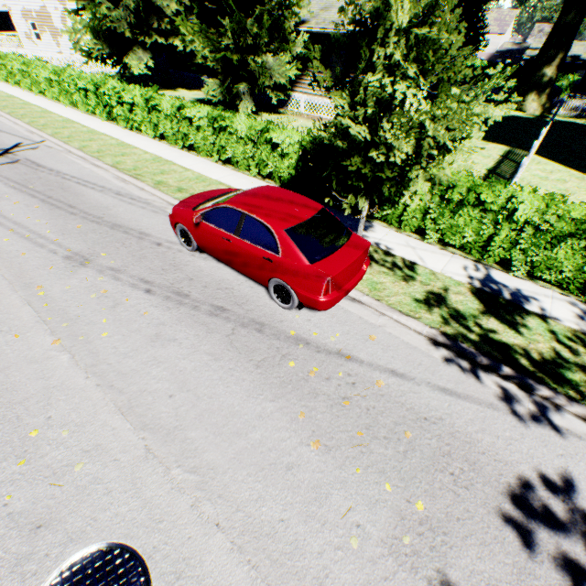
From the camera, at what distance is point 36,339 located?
4984 millimetres

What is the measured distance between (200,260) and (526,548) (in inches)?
278

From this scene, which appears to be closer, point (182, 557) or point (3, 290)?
point (182, 557)

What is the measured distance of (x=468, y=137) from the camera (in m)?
5.05

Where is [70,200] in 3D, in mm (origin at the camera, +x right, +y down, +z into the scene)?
(-6666, -2763, 8797)

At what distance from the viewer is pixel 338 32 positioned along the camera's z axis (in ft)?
14.8

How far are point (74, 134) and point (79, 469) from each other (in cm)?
1557

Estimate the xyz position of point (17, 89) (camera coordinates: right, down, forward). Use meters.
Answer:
(-19.28, -14.28, 20.53)

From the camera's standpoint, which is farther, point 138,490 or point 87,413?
point 87,413

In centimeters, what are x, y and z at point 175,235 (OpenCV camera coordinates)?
(-310, -151, 771)

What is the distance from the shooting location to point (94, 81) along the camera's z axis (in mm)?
14453

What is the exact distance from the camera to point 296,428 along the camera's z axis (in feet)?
13.5

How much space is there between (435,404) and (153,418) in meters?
4.18

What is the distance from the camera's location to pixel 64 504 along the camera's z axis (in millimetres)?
3318

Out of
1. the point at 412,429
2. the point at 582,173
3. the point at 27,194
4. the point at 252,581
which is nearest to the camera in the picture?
the point at 252,581

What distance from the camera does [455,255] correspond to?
7598 millimetres

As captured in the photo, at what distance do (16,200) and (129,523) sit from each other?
9.80 metres

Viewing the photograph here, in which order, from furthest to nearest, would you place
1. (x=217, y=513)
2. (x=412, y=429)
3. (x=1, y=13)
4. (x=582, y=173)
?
(x=1, y=13)
(x=582, y=173)
(x=412, y=429)
(x=217, y=513)

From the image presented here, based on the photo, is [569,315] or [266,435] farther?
[569,315]

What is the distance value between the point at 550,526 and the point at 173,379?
5.22 metres

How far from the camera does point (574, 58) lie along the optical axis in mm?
42812

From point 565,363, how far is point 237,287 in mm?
6231

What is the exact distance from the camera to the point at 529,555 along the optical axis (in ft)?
10.6
